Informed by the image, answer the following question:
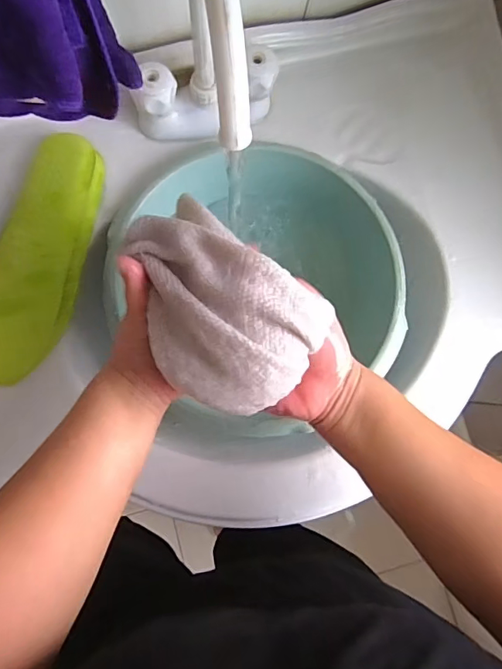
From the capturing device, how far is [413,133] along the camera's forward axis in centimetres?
52.0

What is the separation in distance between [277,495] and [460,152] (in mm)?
413

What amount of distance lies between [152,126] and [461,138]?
1.114 ft

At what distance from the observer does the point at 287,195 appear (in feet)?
1.750

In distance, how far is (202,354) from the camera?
302mm

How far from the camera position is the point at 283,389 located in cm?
31.2

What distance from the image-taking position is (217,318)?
0.294 meters

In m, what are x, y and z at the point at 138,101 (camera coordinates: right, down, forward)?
(-0.109, -0.225, 0.428)

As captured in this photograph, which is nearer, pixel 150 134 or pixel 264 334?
pixel 264 334

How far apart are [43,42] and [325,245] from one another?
1.261 feet

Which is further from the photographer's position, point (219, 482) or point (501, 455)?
point (501, 455)

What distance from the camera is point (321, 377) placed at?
1.131 ft

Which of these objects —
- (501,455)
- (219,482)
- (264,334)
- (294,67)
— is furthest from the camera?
(501,455)

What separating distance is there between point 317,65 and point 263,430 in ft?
1.283

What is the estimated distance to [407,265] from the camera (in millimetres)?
482

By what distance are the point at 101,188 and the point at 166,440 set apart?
0.860 feet

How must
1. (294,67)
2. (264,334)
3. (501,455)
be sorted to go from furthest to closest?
(501,455)
(294,67)
(264,334)

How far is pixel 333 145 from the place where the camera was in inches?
19.90

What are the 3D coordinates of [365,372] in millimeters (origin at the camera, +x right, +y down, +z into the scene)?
(84, 27, 355)

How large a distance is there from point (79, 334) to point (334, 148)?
13.21 inches

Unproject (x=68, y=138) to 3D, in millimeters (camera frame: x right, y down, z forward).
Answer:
(-185, -198, 447)

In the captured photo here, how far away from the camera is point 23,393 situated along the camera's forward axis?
0.435 metres

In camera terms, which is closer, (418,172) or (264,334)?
(264,334)
